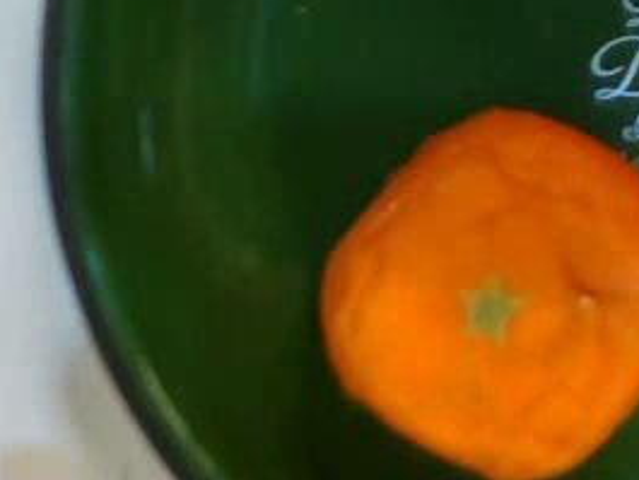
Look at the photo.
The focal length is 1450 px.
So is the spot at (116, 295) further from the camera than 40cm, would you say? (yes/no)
No.
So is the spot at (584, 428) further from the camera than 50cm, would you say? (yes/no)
No.
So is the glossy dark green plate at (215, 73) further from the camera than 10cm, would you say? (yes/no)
Yes.
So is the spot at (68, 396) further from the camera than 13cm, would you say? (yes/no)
Yes.
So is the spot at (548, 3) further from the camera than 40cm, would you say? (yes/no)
No.
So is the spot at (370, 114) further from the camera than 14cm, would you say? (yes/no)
Yes.
